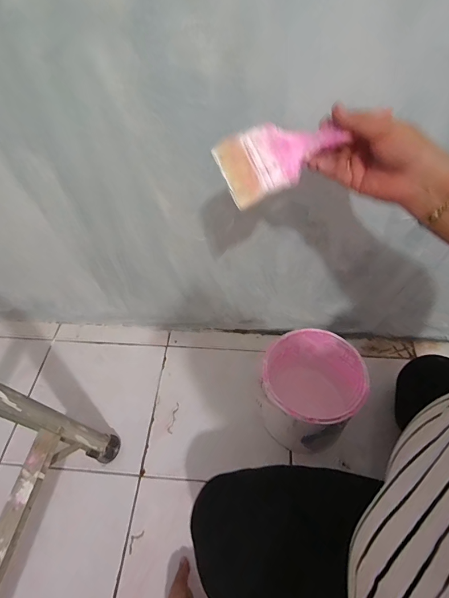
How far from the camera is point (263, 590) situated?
42.3 cm

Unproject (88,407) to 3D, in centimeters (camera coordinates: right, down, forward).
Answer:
(-30.4, 24.3, 79.9)

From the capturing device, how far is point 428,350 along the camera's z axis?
0.858m

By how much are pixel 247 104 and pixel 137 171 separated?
211 mm

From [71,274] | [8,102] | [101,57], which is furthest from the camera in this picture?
[71,274]

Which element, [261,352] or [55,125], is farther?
[261,352]

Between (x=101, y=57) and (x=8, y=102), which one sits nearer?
(x=101, y=57)

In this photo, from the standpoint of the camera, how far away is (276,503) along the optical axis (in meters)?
0.491

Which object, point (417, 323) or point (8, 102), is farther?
point (417, 323)

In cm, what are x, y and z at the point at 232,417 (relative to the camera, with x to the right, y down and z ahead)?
(1.8, 25.8, 77.6)

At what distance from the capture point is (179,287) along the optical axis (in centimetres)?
79.5

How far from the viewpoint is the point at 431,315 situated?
79.9 cm

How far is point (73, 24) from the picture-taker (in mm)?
418

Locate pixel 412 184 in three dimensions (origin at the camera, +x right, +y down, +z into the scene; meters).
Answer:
(0.192, -0.117, 0.365)

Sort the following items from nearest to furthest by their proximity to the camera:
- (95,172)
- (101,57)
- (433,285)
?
(101,57), (95,172), (433,285)

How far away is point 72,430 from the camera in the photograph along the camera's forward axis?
619mm

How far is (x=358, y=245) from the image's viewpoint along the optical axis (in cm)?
64.6

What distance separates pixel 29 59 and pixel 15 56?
1.8 centimetres

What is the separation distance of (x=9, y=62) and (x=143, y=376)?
63.4 cm

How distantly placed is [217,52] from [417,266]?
50.0 centimetres

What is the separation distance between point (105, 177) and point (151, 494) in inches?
23.04

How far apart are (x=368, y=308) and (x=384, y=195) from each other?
1.511 ft

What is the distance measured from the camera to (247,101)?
0.459 metres
